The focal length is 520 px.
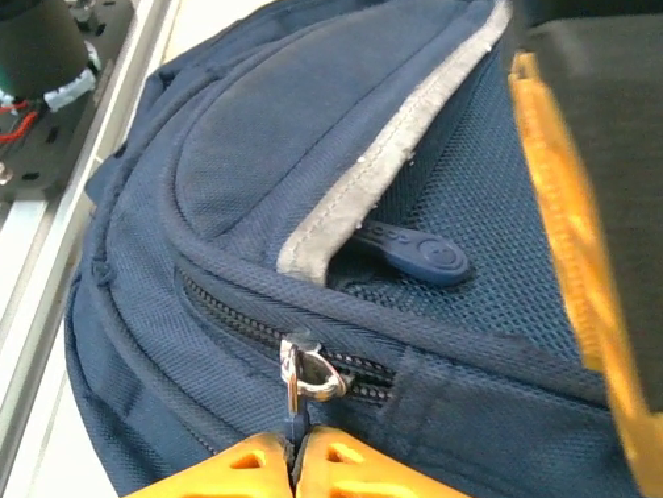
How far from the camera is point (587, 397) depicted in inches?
3.50

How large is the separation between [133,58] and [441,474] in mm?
359

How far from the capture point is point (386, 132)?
0.133 meters

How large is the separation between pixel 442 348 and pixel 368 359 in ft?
0.042

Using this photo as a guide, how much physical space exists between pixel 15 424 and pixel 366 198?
0.199 meters

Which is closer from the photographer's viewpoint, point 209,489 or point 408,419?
point 209,489

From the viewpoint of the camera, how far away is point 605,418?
9.0 centimetres

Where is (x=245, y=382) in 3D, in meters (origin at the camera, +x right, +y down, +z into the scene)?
(-0.018, 0.027, 0.103)

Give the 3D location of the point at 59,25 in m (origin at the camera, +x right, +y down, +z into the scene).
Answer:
(-0.161, -0.132, 0.300)

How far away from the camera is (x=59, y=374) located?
226 millimetres

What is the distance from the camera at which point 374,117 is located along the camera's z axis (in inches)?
5.48

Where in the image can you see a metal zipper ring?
(311,376)

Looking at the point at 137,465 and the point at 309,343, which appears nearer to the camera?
the point at 309,343

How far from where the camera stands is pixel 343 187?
0.370ft

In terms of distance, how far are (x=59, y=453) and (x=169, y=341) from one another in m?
0.139

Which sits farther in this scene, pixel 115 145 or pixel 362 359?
pixel 115 145

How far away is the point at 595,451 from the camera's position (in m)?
0.094

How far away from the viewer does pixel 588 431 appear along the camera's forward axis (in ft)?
0.301
